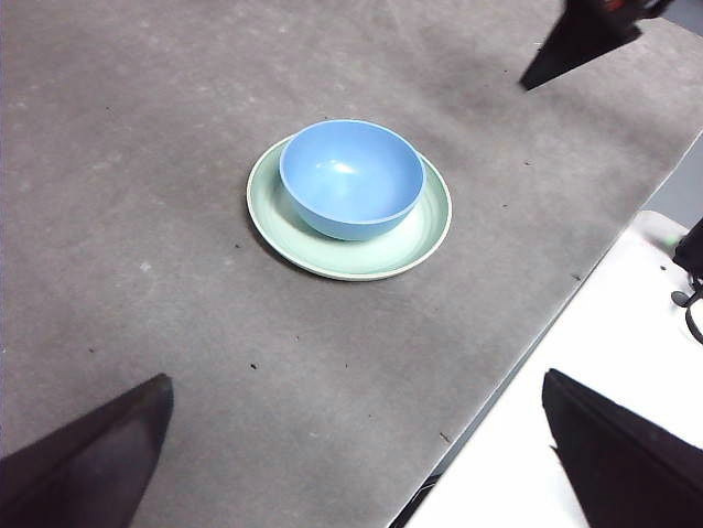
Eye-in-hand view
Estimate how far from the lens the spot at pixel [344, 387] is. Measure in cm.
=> 39.7 cm
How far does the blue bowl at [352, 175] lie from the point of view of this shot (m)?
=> 0.524 m
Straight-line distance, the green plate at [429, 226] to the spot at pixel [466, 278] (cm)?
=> 6.5 cm
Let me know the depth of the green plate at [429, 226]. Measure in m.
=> 0.498 m
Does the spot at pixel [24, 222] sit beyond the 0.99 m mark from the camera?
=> no
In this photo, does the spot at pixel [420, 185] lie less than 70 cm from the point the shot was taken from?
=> yes
